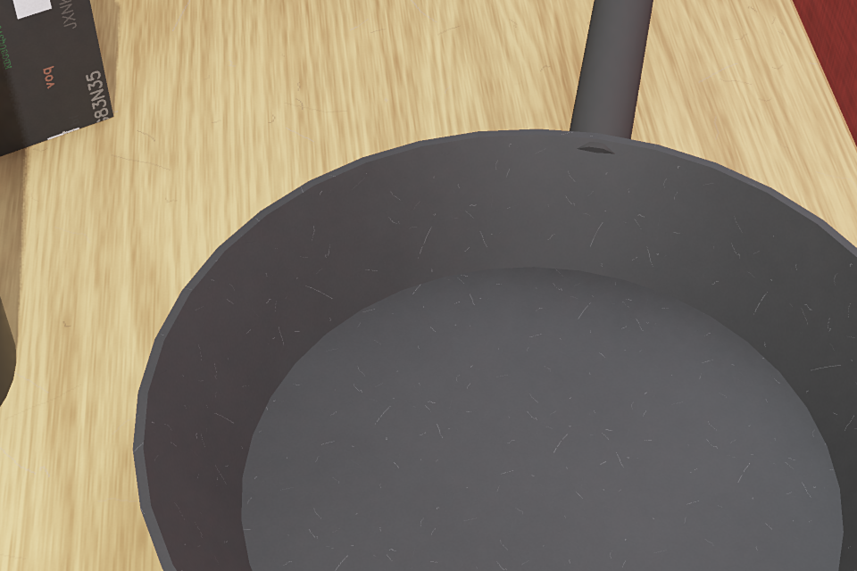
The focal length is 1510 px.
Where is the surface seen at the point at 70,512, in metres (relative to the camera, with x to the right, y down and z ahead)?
(-0.111, 0.071, 0.469)

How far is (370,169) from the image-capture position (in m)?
0.513

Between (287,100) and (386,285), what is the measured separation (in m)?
0.116

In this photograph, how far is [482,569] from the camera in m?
0.450

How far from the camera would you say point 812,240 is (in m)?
0.492

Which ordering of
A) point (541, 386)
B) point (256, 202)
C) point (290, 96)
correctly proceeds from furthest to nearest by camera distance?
point (290, 96)
point (256, 202)
point (541, 386)

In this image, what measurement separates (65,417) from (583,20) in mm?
280

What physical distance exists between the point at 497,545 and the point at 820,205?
196 millimetres

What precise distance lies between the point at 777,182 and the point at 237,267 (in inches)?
8.39

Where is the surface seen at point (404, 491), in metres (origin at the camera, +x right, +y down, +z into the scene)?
(-0.007, 0.064, 0.469)

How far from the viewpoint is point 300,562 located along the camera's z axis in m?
0.452

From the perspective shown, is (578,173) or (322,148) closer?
(578,173)

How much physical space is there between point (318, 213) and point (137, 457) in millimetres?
116

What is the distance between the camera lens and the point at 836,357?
1.586 ft

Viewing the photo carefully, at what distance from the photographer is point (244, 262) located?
48.9 centimetres

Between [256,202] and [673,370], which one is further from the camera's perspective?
[256,202]

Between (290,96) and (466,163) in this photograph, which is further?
(290,96)

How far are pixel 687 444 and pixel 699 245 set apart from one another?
0.074 metres

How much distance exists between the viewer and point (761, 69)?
61.6cm

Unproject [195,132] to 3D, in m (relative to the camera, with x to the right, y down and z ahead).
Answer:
(-0.091, -0.060, 0.591)

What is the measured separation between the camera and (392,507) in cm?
46.5

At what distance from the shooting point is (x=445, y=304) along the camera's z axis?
0.523 metres

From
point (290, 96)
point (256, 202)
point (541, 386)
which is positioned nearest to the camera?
point (541, 386)
